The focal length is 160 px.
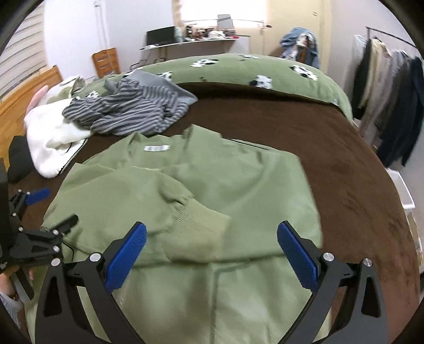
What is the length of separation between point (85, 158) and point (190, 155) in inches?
13.86

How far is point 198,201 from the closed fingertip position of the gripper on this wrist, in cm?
11.1

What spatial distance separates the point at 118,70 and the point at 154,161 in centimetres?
227.1

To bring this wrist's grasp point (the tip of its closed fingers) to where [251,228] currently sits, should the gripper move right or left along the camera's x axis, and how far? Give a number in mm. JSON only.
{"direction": "right", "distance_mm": 55}

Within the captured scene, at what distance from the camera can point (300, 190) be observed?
226mm

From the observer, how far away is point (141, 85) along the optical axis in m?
0.50

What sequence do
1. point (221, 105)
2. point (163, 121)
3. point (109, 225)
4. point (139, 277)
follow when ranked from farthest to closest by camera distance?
point (221, 105), point (163, 121), point (109, 225), point (139, 277)

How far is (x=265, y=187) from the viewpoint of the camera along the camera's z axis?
24.6 centimetres

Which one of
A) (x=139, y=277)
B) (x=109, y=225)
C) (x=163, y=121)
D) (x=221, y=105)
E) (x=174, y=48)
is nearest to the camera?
(x=139, y=277)

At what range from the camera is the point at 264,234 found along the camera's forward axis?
206mm

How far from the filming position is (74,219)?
0.16 m

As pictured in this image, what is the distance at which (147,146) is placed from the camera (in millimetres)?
364

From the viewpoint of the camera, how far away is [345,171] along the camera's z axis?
0.942ft

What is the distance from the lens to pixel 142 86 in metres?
0.50

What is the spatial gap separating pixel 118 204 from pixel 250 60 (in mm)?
695

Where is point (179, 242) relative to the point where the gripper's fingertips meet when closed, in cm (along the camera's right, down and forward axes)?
(-3.9, 4.2, 4.9)

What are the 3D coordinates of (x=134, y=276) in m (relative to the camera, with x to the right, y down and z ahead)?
(-0.106, 0.138, 0.173)

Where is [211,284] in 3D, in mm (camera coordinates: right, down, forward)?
(0, 135, 169)

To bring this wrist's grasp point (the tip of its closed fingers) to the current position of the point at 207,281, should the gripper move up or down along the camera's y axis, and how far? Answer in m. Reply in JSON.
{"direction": "down", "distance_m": 0.096}

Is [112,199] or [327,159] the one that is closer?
[112,199]

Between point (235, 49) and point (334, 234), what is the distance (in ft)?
6.74

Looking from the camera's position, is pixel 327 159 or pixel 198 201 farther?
pixel 327 159

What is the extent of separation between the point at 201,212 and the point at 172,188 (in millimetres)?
57

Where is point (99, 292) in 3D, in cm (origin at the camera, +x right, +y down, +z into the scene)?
(-4.4, 4.6, 4.0)

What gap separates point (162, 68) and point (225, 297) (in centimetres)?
75.4

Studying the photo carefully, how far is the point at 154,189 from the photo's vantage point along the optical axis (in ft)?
0.75

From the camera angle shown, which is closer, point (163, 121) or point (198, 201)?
point (198, 201)
